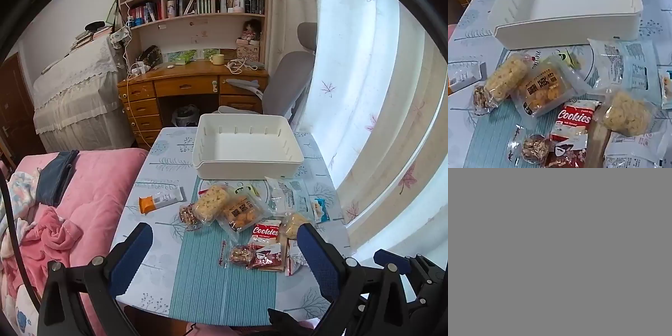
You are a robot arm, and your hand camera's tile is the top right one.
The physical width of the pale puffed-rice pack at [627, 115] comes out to 5.6cm.
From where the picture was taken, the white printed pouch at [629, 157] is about 28.3cm away.
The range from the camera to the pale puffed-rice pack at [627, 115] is 33.3cm.
